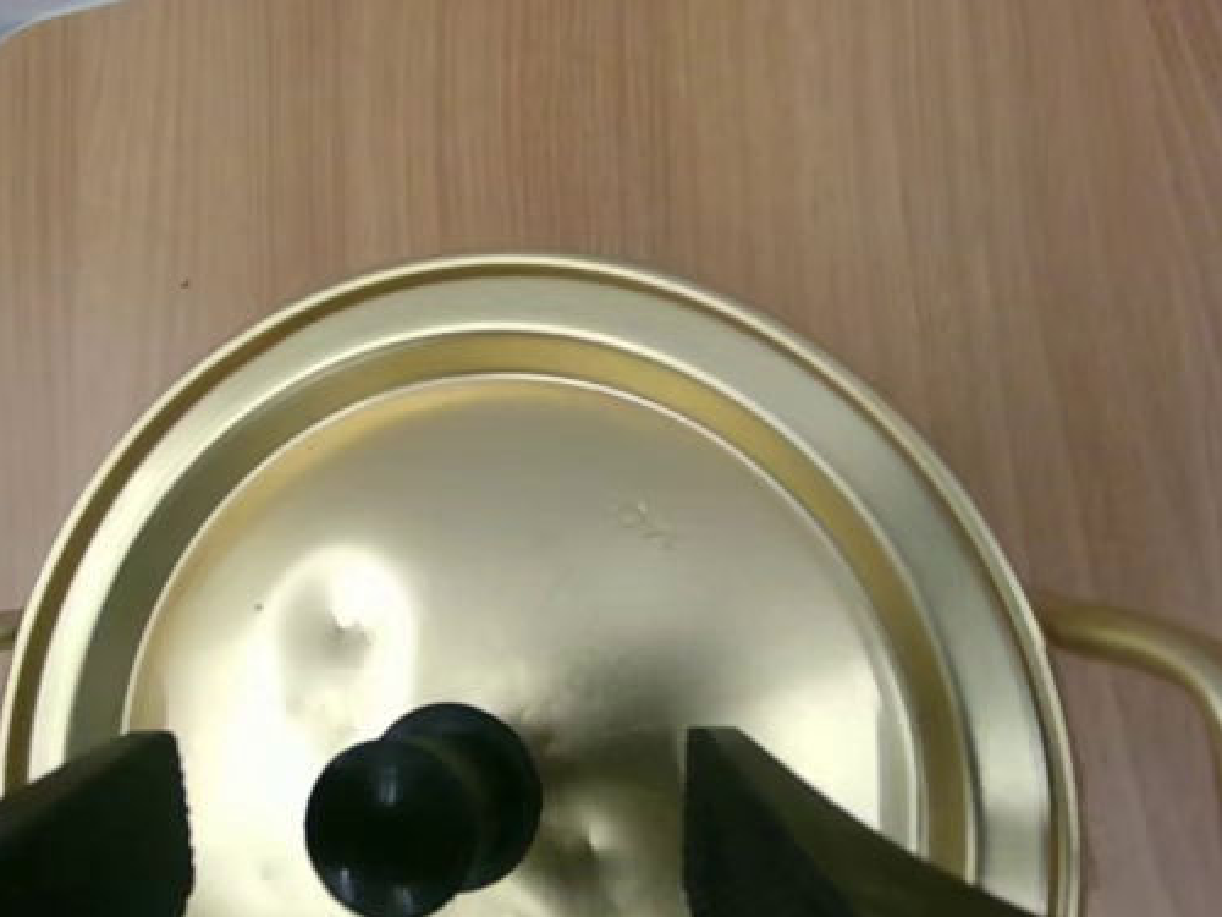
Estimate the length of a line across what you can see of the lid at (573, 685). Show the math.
Actual size ≈ 16.0 cm
Edges: (10, 685), (1049, 685)
Size in the image = 1049 - 10 = 1039 px
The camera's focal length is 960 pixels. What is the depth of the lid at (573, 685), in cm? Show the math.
Distance = focal length * actual size / size in the image = 960 * 16.0 / 1039 = 14.8 cm
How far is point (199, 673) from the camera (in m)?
0.161
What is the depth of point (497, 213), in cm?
23.5
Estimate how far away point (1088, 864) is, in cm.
18.8
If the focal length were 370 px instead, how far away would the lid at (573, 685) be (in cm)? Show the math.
Distance = focal length * actual size / size in the image = 370 * 16.0 / 1039 = 5.7 cm
